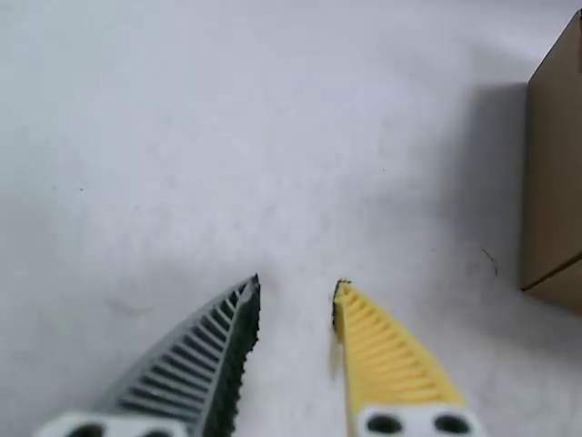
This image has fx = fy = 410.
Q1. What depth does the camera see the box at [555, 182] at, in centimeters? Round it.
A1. 18 centimeters

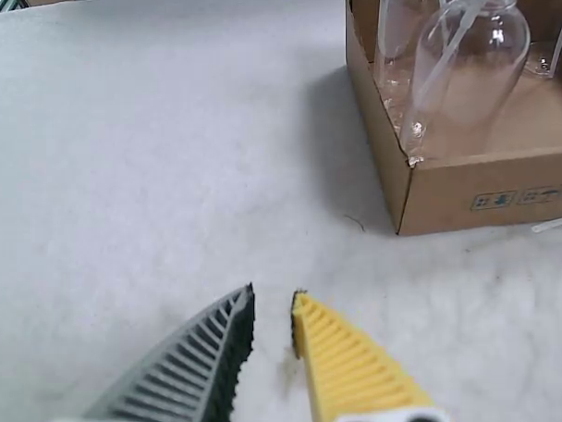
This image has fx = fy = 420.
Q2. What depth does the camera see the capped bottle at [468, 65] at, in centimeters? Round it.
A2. 16 centimeters

